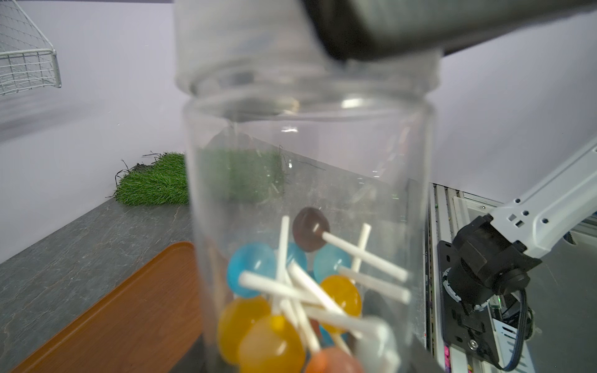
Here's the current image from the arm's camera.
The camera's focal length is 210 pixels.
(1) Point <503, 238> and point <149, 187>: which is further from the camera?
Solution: Depth comparison of point <503, 238> and point <149, 187>: the farther is point <149, 187>.
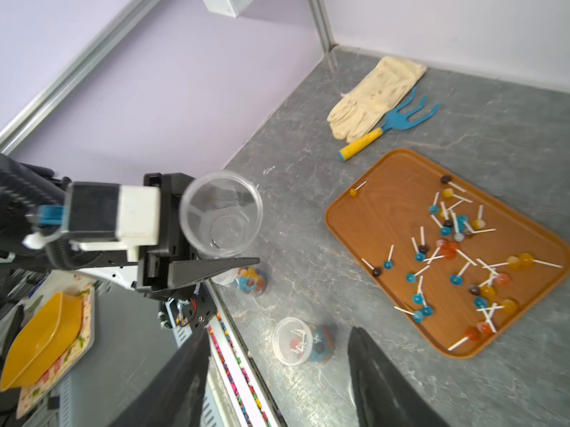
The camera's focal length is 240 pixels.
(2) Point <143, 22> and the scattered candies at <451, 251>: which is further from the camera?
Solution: Depth comparison of point <143, 22> and the scattered candies at <451, 251>: the farther is point <143, 22>.
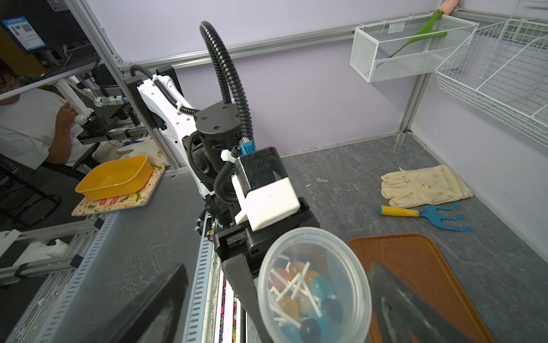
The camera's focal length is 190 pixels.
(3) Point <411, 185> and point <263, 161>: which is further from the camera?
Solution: Depth comparison of point <411, 185> and point <263, 161>: the farther is point <411, 185>.
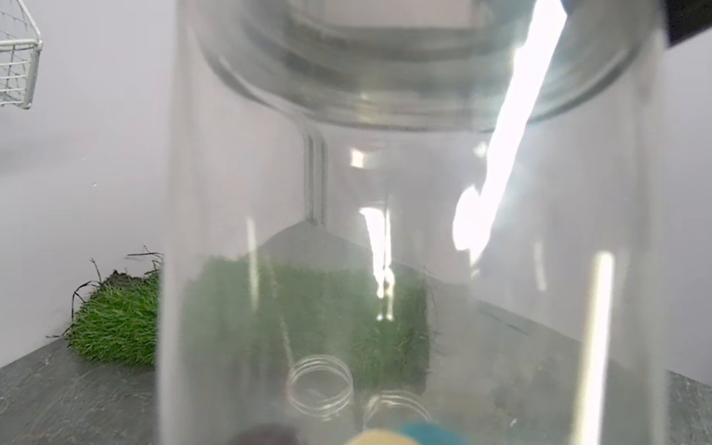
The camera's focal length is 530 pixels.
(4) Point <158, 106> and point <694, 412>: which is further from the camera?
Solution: Depth comparison of point <158, 106> and point <694, 412>: the farther is point <158, 106>.
